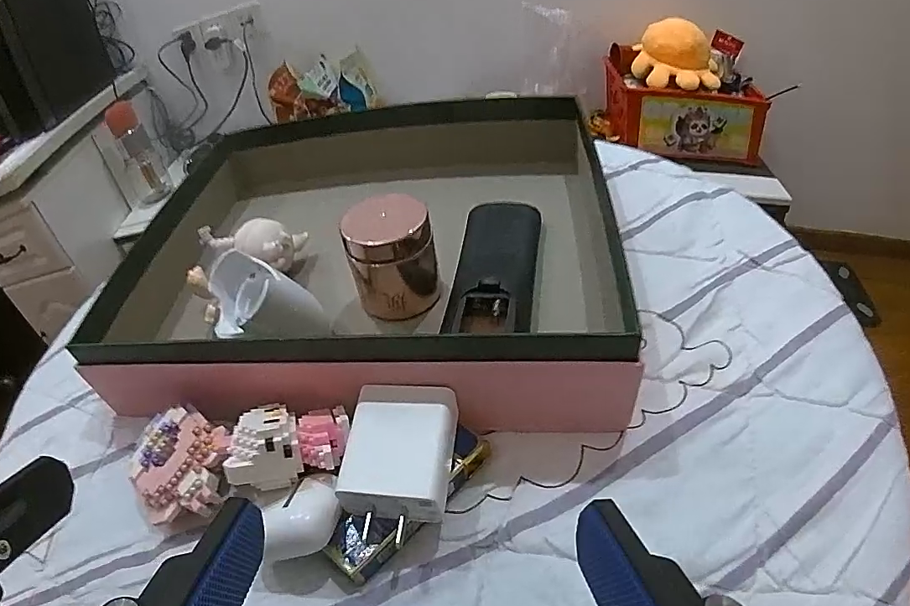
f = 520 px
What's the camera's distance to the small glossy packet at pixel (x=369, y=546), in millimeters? 180 mm
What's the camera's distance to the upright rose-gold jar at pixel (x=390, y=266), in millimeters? 237 mm
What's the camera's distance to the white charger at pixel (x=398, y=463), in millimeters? 179 mm
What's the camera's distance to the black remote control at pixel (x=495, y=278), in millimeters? 248 mm
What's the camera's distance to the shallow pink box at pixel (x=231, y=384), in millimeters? 219 mm
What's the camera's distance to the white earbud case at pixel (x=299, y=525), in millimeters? 177 mm
